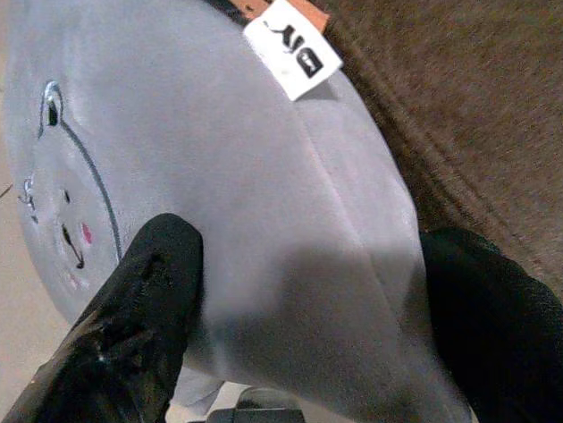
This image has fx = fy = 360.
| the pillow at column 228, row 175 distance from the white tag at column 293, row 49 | 1.3 inches |
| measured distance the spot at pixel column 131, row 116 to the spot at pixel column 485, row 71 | 4.2 inches |
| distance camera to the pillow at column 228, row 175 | 3.5 inches |
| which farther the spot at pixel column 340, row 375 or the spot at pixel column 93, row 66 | the spot at pixel column 93, row 66 |
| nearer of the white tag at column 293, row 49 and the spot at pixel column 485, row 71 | the white tag at column 293, row 49 |
